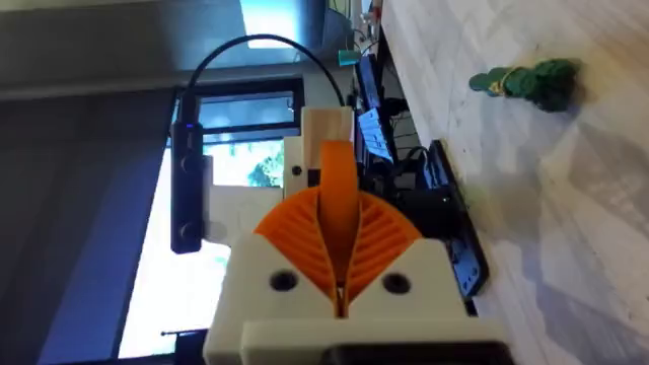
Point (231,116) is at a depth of 3.1 meters.
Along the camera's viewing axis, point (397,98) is 1.0 meters out.
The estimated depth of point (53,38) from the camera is 2.6 meters.
